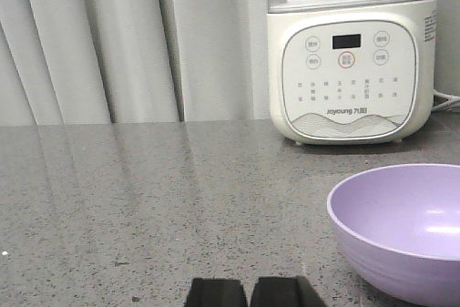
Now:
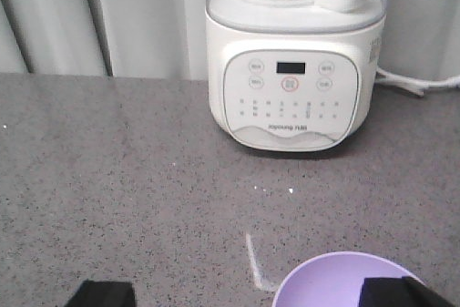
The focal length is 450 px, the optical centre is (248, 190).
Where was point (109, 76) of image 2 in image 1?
[181, 122]
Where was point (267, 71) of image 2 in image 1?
[323, 48]
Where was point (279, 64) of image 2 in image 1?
[334, 38]
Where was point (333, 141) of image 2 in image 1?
[396, 126]
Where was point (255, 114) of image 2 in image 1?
[313, 98]
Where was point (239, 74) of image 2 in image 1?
[296, 55]
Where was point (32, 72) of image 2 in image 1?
[115, 122]
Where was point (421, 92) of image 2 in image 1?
out of view
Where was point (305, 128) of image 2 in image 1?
[365, 111]
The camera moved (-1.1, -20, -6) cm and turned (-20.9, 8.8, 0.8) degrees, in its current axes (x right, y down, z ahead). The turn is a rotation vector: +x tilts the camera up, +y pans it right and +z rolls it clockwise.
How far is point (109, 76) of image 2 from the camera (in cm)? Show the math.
In image 1: (181, 122)
Lens distortion: small
Corrected for the turn = (181, 122) rotated by (20.9, -8.8, -0.8) degrees = (90, -70)
Disparity in y = -70 - 76 = -146 px
Pixels from centre = -70 - 190 = -260 px
Depth = (focal length · move down - pixels from centre · move ahead) / disparity = (450 · (-20) - (-260) · (-6)) / (-146) = (-9000 - 1560) / (-146) = -10560 / (-146) = 72.3 cm
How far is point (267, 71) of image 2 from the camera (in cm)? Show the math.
In image 1: (323, 48)
Lens distortion: small
Corrected for the turn = (323, 48) rotated by (20.9, -8.8, -0.8) degrees = (257, -164)
Disparity in y = -164 - 71 = -235 px
Pixels from centre = -164 - 190 = -354 px
Depth = (focal length · move down - pixels from centre · move ahead) / disparity = (450 · (-20) - (-354) · (-6)) / (-235) = (-9000 - 2124) / (-235) = -11124 / (-235) = 47.3 cm
